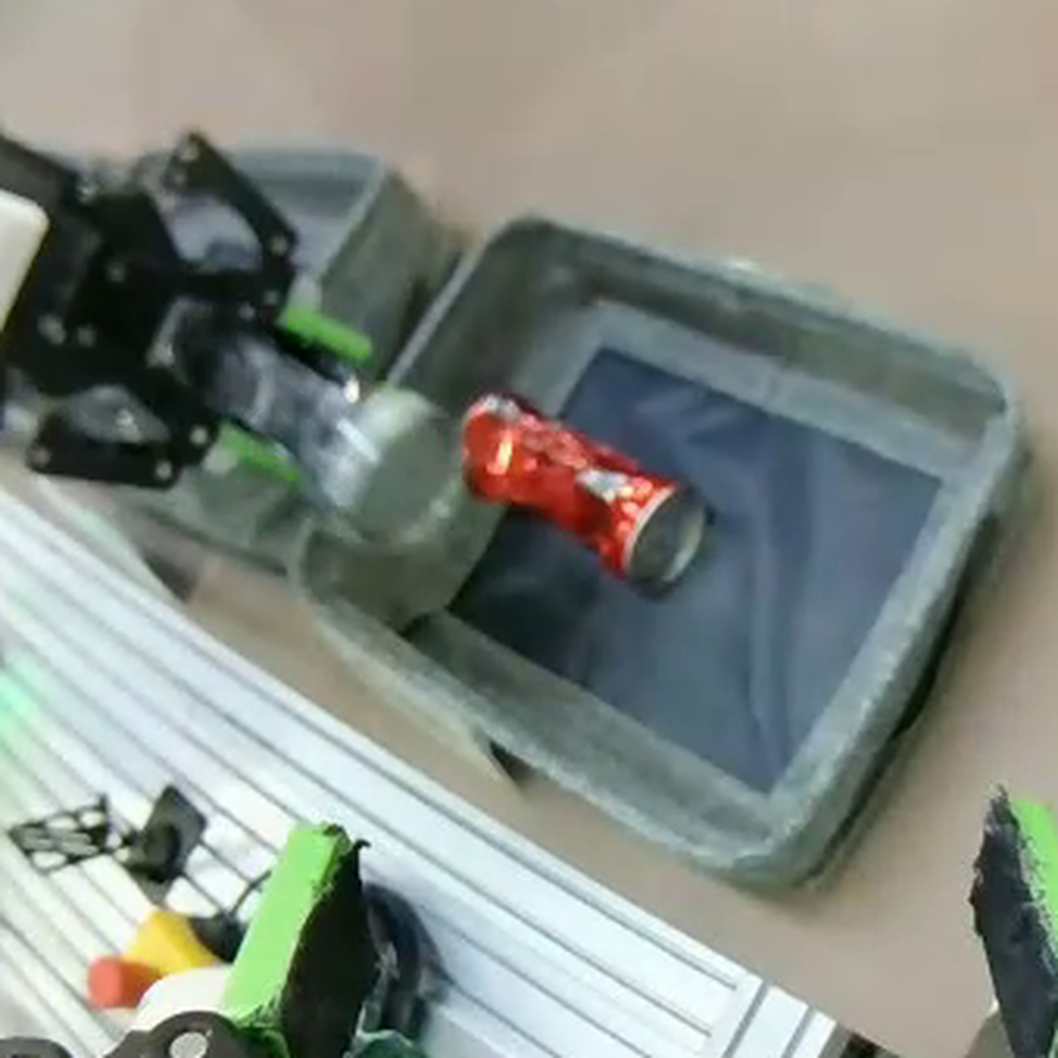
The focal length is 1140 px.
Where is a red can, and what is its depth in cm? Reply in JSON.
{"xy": [578, 491], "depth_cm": 51.1}
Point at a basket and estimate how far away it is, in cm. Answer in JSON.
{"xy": [950, 541], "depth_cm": 41.0}
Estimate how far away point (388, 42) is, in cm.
77.3
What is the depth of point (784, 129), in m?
0.599
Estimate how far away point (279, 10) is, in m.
0.857
